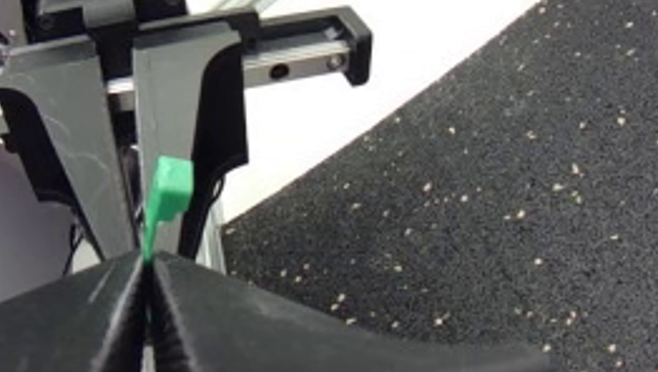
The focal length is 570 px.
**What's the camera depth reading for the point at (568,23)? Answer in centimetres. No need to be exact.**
The point at (568,23) sits about 45 centimetres away.

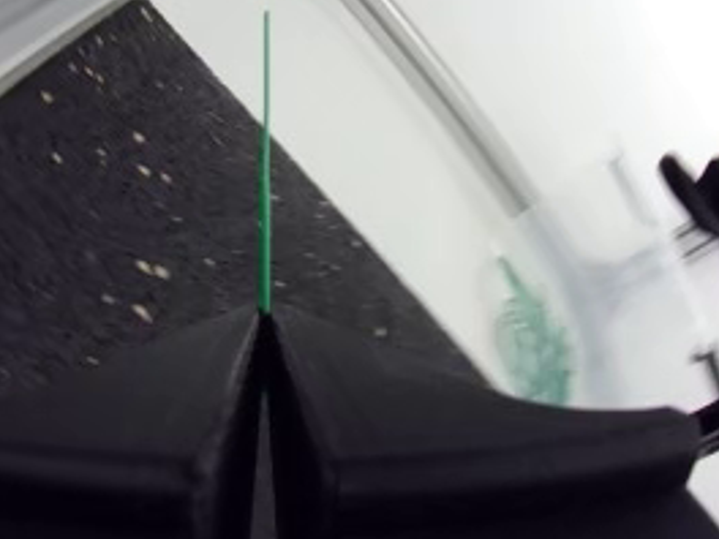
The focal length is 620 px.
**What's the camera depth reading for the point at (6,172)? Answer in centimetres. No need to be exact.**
The point at (6,172) sits about 19 centimetres away.

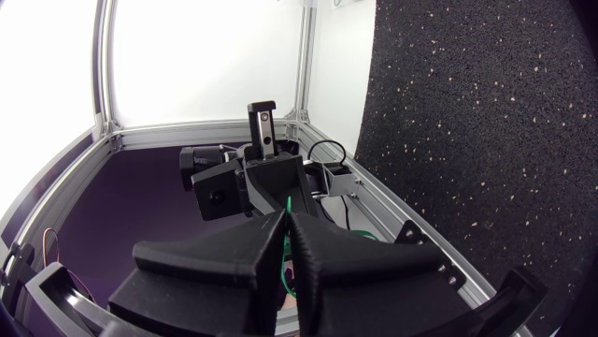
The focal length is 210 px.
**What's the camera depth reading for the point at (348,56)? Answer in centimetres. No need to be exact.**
The point at (348,56) sits about 50 centimetres away.

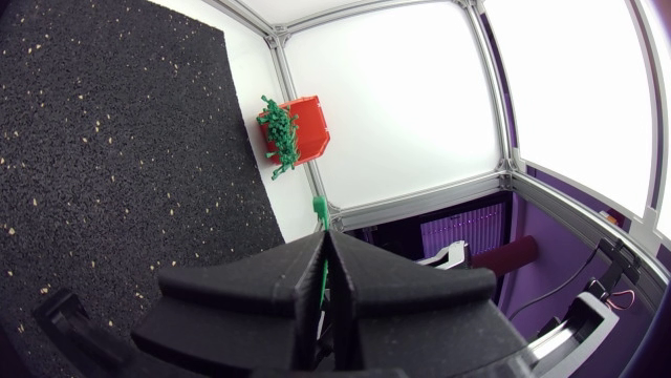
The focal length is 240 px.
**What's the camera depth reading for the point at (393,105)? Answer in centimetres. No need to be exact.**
The point at (393,105) sits about 77 centimetres away.

